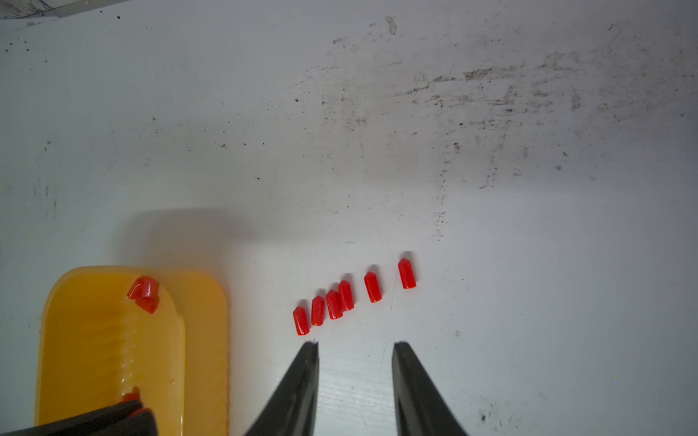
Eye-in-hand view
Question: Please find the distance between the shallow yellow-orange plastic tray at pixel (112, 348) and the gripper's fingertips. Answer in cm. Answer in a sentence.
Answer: Distance from the claw tips to the shallow yellow-orange plastic tray is estimated at 33.4 centimeters.

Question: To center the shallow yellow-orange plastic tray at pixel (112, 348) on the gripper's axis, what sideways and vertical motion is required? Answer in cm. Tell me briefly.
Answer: Move 26.9 centimeters left and 15.9 centimeters down.

